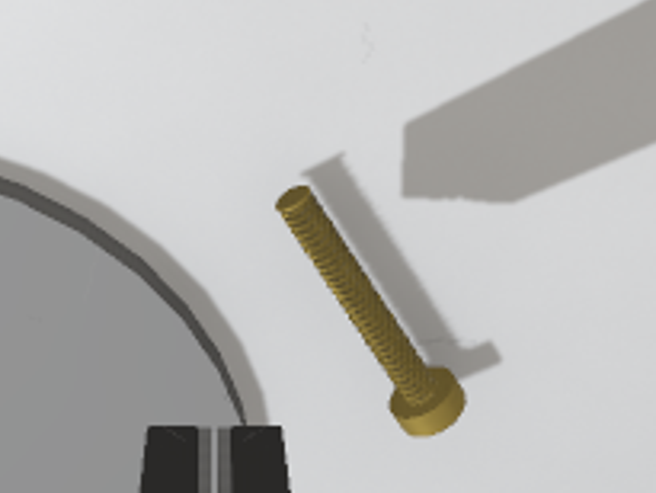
The photo places point column 94, row 40 at a depth of 0.167 m.
Point column 212, row 171 is at a depth of 0.176 m.
From the lens, the bolt at pixel column 376, row 321 is about 0.180 m away.
